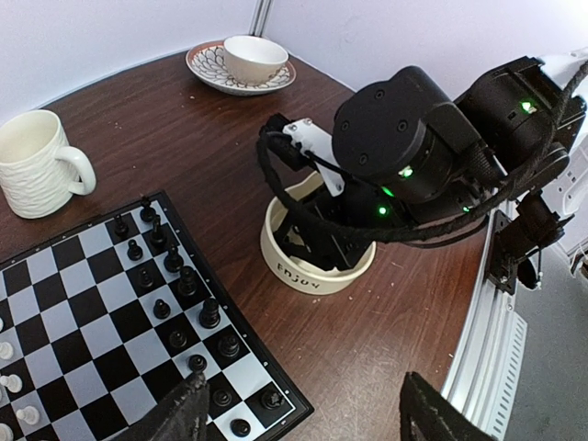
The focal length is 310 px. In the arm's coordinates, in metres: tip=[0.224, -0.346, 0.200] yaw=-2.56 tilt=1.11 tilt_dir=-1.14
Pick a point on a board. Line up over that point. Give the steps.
Board: pixel (95, 360)
Where the gripper would land: (245, 415)
Error right in the image ≈ -0.134 m
Error up in the image ≈ 0.022 m
Image right, in the arm's axes = (cos(yaw), sin(yaw)) = (cos(-2.56), sin(-2.56)) = (-0.836, -0.549)
Image up, in the arm's axes = (-sin(yaw), cos(yaw)) = (0.549, -0.836)
Move = error right × image right + error up × image up = -0.134 × (-0.836, -0.549) + 0.022 × (0.549, -0.836) = (0.124, 0.055) m
Target = tip + move = (0.224, -0.346) + (0.124, 0.055) = (0.348, -0.291) m
Length of the move = √(0.124² + 0.055²) = 0.136 m
Lined up already (within 0.02 m)? 0.136 ≥ 0.02, so no
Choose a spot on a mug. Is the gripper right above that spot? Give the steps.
Mug: pixel (43, 170)
Where the gripper would land: (245, 415)
Error right in the image ≈ -0.243 m
Error up in the image ≈ 0.173 m
Image right, in the arm's axes = (cos(yaw), sin(yaw)) = (cos(-2.56), sin(-2.56)) = (-0.836, -0.549)
Image up, in the arm's axes = (-sin(yaw), cos(yaw)) = (0.549, -0.836)
Move = error right × image right + error up × image up = -0.243 × (-0.836, -0.549) + 0.173 × (0.549, -0.836) = (0.298, -0.011) m
Target = tip + move = (0.224, -0.346) + (0.298, -0.011) = (0.522, -0.357) m
Length of the move = √(0.298² + (-0.011)²) = 0.298 m
Lined up (within 0.02 m)? 0.298 ≥ 0.02, so no
